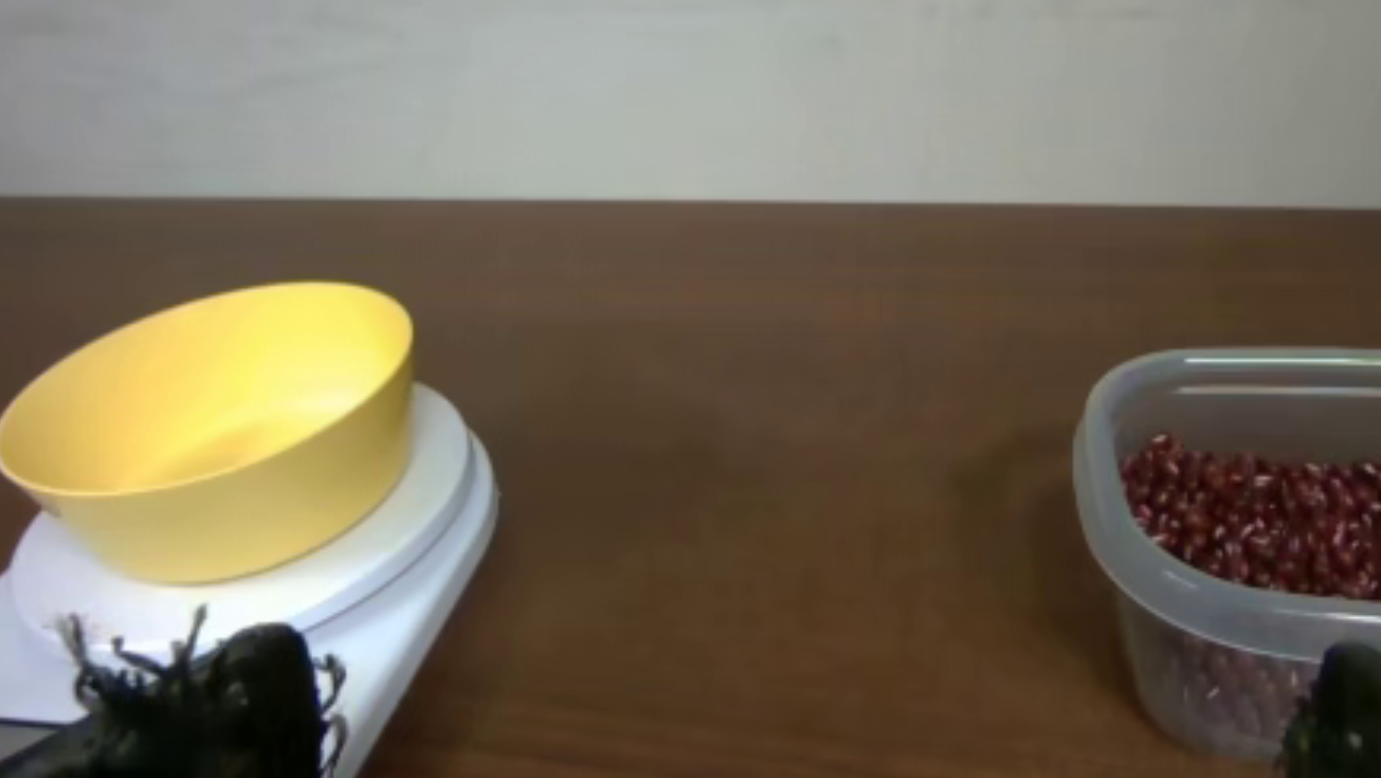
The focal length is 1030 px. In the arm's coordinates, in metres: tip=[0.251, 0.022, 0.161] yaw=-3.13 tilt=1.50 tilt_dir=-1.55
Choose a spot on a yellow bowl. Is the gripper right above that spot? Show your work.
Yellow bowl: pixel (204, 439)
Going straight down, the gripper lands: below the picture
Error right in the picture ≈ -0.229 m
Error up in the picture ≈ 0.229 m
Picture right, in the arm's axes = (cos(yaw), sin(yaw)) = (cos(-3.13), sin(-3.13)) = (-1.000, -0.012)
Picture up, in the arm's axes = (-sin(yaw), cos(yaw)) = (0.012, -1.000)
Move = error right · picture right + error up · picture up = -0.229 · (-1.000, -0.012) + 0.229 · (0.012, -1.000) = (0.232, -0.226) m
New position = tip + move = (0.251, 0.022) + (0.232, -0.226) = (0.483, -0.204) m
Distance to move = √(0.232² + (-0.226)²) = 0.324 m
Lined up (within 0.02 m)? 0.324 ≥ 0.02, so no
